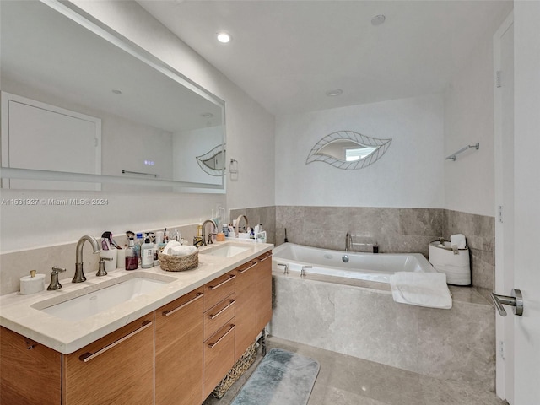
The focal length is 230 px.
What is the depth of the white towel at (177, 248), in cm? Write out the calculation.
Edges: (163, 249), (197, 250)
Real size ~ 19.4 cm
Apparent size = sqrt((197 - 163)**2 + (250 - 249)**2) = 34 px
Depth = focal length * real size / apparent size = 230 * 19.4 / 34 = 131.2 cm
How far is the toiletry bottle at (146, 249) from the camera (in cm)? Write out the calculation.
Edges: (147, 234), (147, 268)
Real size ~ 20.0 cm
Apparent size = 268 - 234 = 34 px
Depth = focal length * real size / apparent size = 230 * 20.0 / 34 = 135.3 cm
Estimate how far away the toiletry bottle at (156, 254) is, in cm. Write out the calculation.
Edges: (156, 243), (156, 265)
Real size ~ 13.9 cm
Apparent size = 265 - 243 = 22 px
Depth = focal length * real size / apparent size = 230 * 13.9 / 22 = 145.3 cm
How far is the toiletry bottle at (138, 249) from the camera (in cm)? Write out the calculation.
Edges: (139, 232), (139, 263)
Real size ~ 18.7 cm
Apparent size = 263 - 232 = 31 px
Depth = focal length * real size / apparent size = 230 * 18.7 / 31 = 138.7 cm
